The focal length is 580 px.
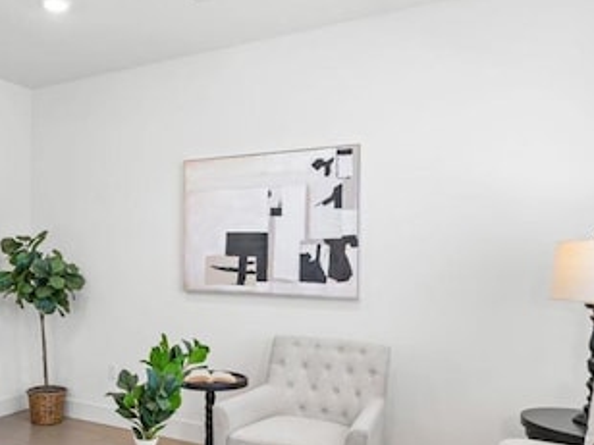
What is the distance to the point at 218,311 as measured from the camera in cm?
403

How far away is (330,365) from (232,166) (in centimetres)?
149

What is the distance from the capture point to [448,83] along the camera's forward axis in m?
3.57

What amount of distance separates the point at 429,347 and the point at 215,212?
5.33 ft

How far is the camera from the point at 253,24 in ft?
12.3

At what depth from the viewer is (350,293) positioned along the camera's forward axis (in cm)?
366

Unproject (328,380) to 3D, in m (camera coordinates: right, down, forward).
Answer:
(0.17, 0.92, 3.39)

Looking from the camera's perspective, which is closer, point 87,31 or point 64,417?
point 87,31

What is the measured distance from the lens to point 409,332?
3.56 meters

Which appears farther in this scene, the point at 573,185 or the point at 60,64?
the point at 60,64

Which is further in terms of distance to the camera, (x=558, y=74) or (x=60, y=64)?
(x=60, y=64)

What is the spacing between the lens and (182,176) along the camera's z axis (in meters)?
4.20

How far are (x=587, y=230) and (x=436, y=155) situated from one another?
838 millimetres

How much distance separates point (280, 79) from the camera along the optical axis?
3.95m

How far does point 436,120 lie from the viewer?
359cm

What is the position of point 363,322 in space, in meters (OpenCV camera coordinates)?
(0.38, 0.62, 3.65)

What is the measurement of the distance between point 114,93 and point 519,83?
2.80 m

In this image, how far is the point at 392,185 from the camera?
3.65 m

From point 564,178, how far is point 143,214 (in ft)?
8.85

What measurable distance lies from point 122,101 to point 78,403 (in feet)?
8.14

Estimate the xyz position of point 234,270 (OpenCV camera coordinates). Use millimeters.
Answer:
(-444, 335, 3957)
